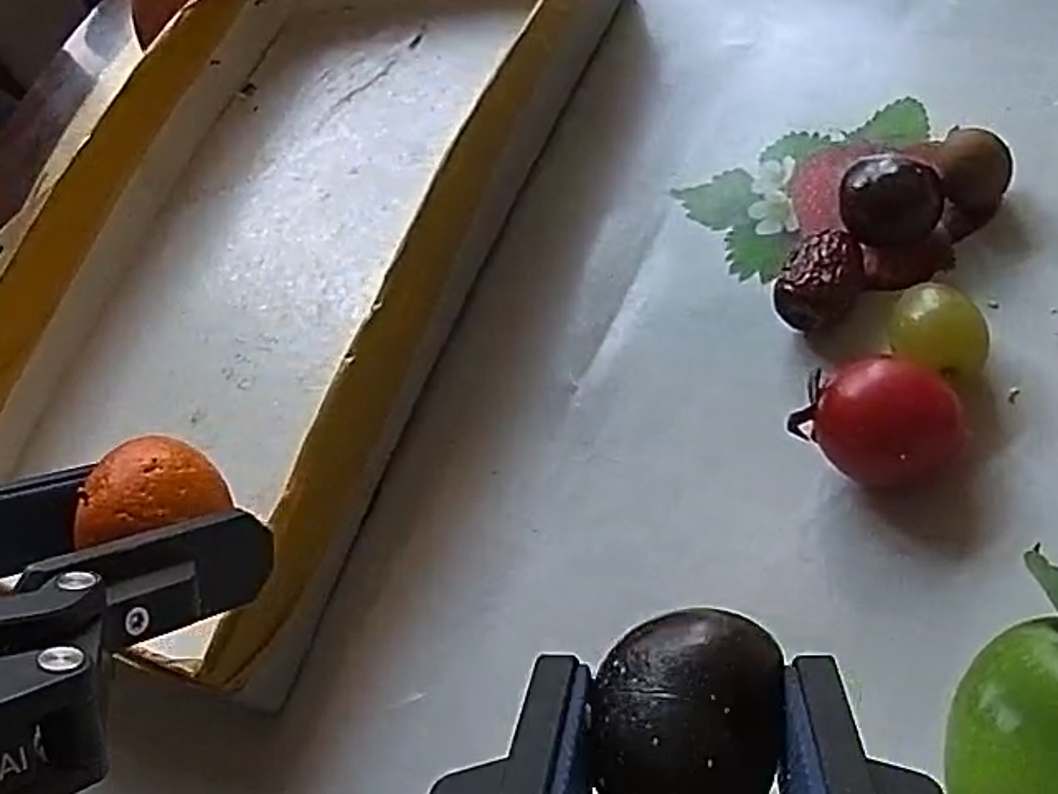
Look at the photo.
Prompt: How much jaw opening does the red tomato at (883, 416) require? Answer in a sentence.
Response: Side to side, the width of the red tomato at (883, 416) is about 3.3 centimetres.

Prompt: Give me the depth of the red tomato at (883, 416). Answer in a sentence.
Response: Along the camera's viewing axis, the red tomato at (883, 416) is 21.7 centimetres out.

